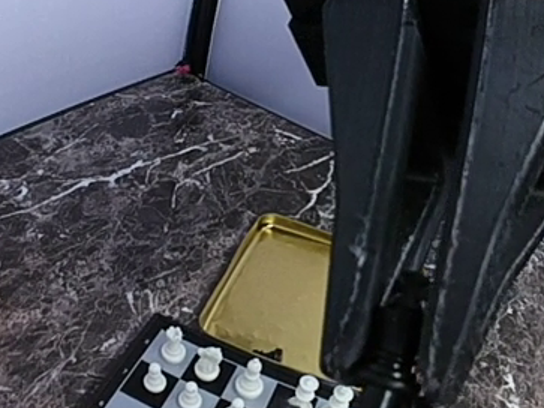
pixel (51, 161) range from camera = 54.2 cm
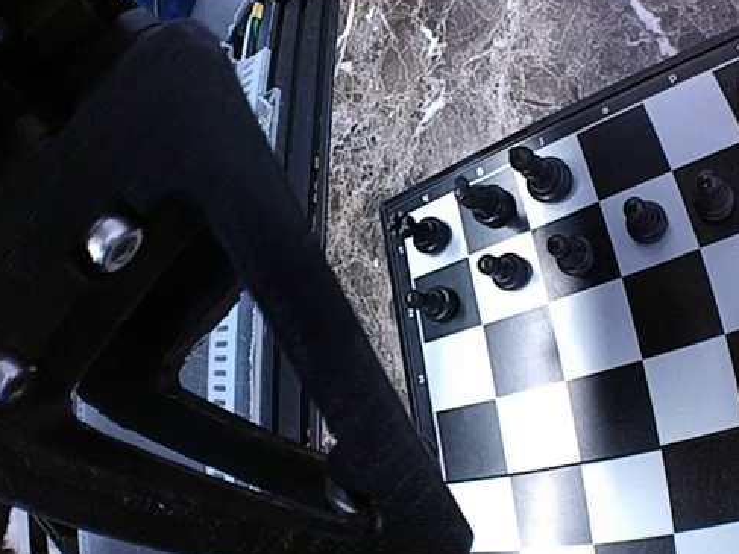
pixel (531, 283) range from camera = 20.2 cm
